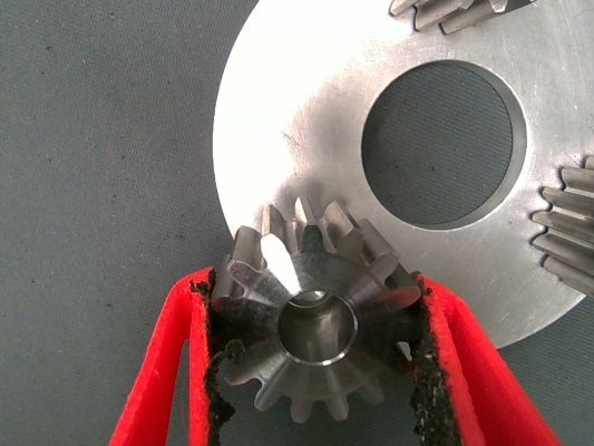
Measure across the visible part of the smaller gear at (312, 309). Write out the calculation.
Physical size ≈ 4.4 cm
Edge pixels: (255, 403), (367, 223)
Size in the image = sqrt((367 - 255)^2 + (403 - 223)^2) = 212 px
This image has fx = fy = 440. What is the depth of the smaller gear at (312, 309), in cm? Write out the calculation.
Depth = focal length * physical size / size in the image = 440 * 4.4 / 212 = 9.1 cm
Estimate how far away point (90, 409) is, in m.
0.15
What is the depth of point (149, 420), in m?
0.07
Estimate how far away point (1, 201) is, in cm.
13.6
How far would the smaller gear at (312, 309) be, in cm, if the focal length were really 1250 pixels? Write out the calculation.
Depth = focal length * physical size / size in the image = 1250 * 4.4 / 212 = 25.9 cm
